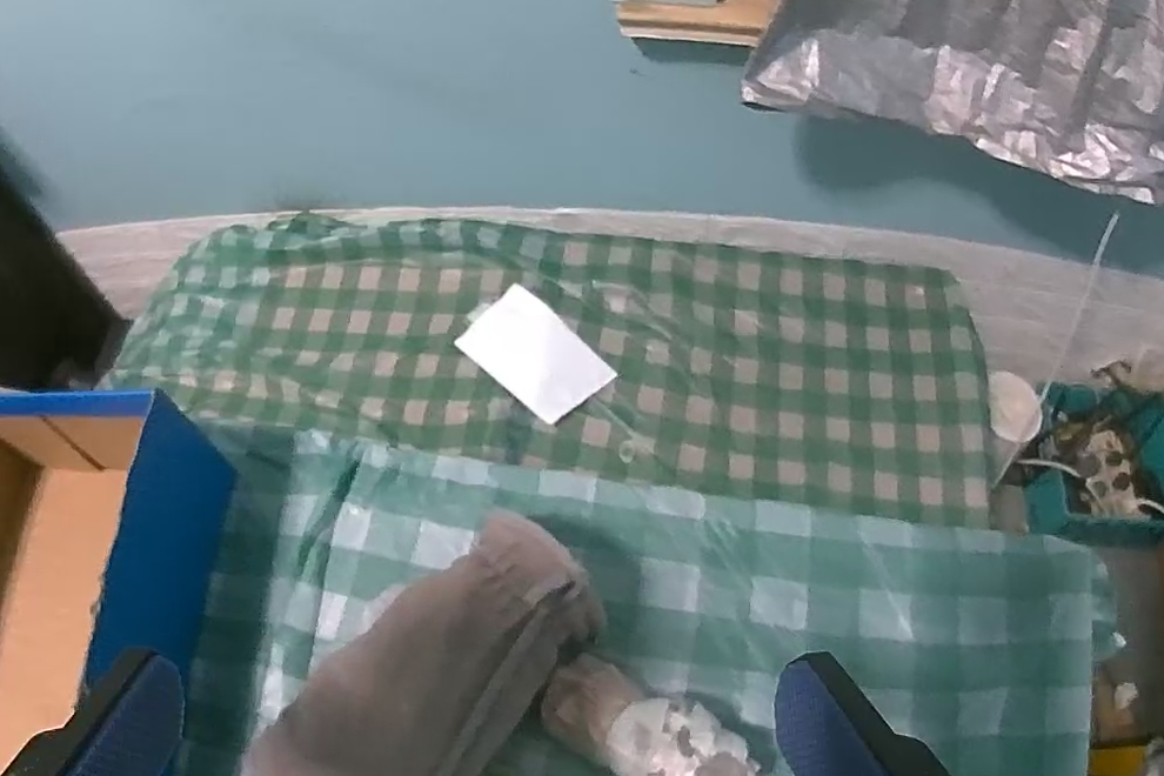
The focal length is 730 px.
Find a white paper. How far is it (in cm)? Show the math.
Location: (516, 339)
Opposite edges: (505, 388), (567, 325)
Apparent size = √((567 - 505)² + (388 - 325)²) = 88 px
Physical size ≈ 11.5 cm
Distance = focal length × physical size / apparent size = 730 × 11.5 / 88 = 95.4 cm
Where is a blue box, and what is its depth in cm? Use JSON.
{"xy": [52, 540], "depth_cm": 49.9}
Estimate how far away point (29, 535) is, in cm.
50.5
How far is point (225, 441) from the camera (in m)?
0.514
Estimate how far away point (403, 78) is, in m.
0.789
